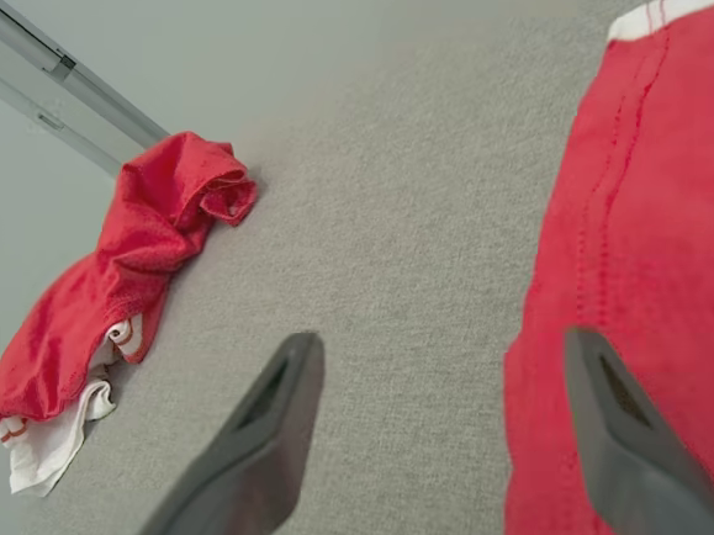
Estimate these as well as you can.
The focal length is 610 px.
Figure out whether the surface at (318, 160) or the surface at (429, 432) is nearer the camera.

The surface at (429, 432).

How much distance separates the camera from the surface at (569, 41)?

10.7 in.

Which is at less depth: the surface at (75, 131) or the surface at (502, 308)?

The surface at (502, 308).

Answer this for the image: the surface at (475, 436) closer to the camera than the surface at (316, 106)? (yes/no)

Yes.

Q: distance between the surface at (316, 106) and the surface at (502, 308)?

12.2 in.

